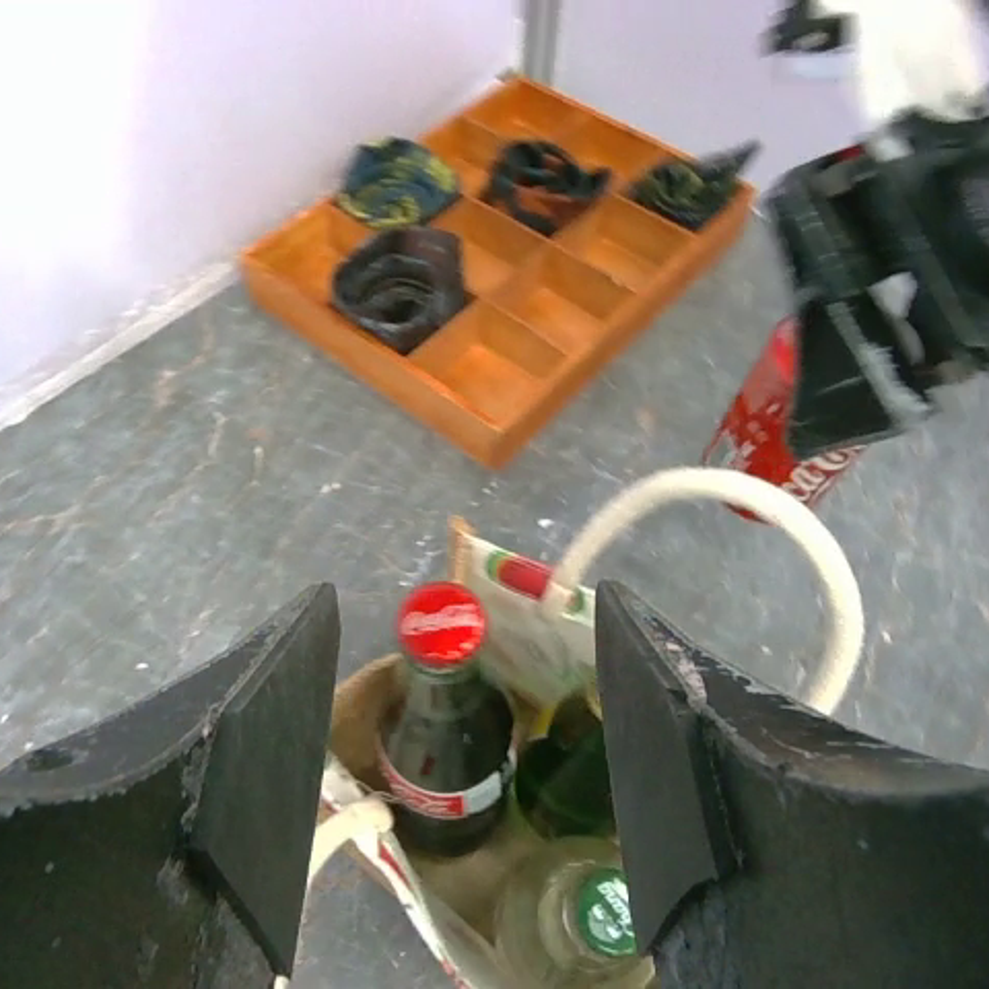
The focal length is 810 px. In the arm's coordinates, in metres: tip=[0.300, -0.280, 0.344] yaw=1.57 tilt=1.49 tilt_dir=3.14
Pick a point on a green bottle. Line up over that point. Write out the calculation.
Green bottle: at (561, 781)
Spot straight below the gripper: (463, 890)
Error right in the picture ~ 0.042 m
Error up in the picture ~ 0.027 m
Picture right, in the arm's axes = (cos(yaw), sin(yaw)) = (cos(1.57), sin(1.57)) = (0.001, 1.000)
Picture up, in the arm's axes = (-sin(yaw), cos(yaw)) = (-1.000, 0.001)
Move = error right * picture right + error up * picture up = 0.042 * (0.001, 1.000) + 0.027 * (-1.000, 0.001) = (-0.027, 0.042) m
Target = tip + move = (0.300, -0.280) + (-0.027, 0.042) = (0.273, -0.238) m
Distance to move = sqrt((-0.027)**2 + 0.042**2) = 0.050 m
Already lined up (within 0.02 m)? 0.050 >= 0.02, so no
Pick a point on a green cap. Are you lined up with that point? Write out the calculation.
Green cap: at (602, 895)
Spot straight below the gripper: (463, 890)
Error right in the picture ~ 0.046 m
Error up in the picture ~ -0.028 m
Picture right, in the arm's axes = (cos(yaw), sin(yaw)) = (cos(1.57), sin(1.57)) = (0.001, 1.000)
Picture up, in the arm's axes = (-sin(yaw), cos(yaw)) = (-1.000, 0.001)
Move = error right * picture right + error up * picture up = 0.046 * (0.001, 1.000) + (-0.028) * (-1.000, 0.001) = (0.028, 0.046) m
Target = tip + move = (0.300, -0.280) + (0.028, 0.046) = (0.328, -0.234) m
Distance to move = sqrt(0.028**2 + 0.046**2) = 0.054 m
Lined up (within 0.02 m)? 0.054 >= 0.02, so no
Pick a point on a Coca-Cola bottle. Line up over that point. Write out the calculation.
Coca-Cola bottle: at (448, 757)
Spot straight below the gripper: (463, 890)
Error right in the picture ~ -0.006 m
Error up in the picture ~ 0.018 m
Picture right, in the arm's axes = (cos(yaw), sin(yaw)) = (cos(1.57), sin(1.57)) = (0.001, 1.000)
Picture up, in the arm's axes = (-sin(yaw), cos(yaw)) = (-1.000, 0.001)
Move = error right * picture right + error up * picture up = -0.006 * (0.001, 1.000) + 0.018 * (-1.000, 0.001) = (-0.018, -0.006) m
Target = tip + move = (0.300, -0.280) + (-0.018, -0.006) = (0.282, -0.286) m
Distance to move = sqrt((-0.018)**2 + (-0.006)**2) = 0.019 m
Already lined up (within 0.02 m)? 0.019 < 0.02, so yes
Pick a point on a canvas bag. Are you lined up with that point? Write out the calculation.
Canvas bag: at (538, 606)
Spot straight below the gripper: (463, 890)
Error right in the picture ~ 0.035 m
Error up in the picture ~ 0.099 m
Picture right, in the arm's axes = (cos(yaw), sin(yaw)) = (cos(1.57), sin(1.57)) = (0.001, 1.000)
Picture up, in the arm's axes = (-sin(yaw), cos(yaw)) = (-1.000, 0.001)
Move = error right * picture right + error up * picture up = 0.035 * (0.001, 1.000) + 0.099 * (-1.000, 0.001) = (-0.099, 0.035) m
Target = tip + move = (0.300, -0.280) + (-0.099, 0.035) = (0.201, -0.245) m
Distance to move = sqrt((-0.099)**2 + 0.035**2) = 0.105 m
Lined up (within 0.02 m)? 0.105 >= 0.02, so no
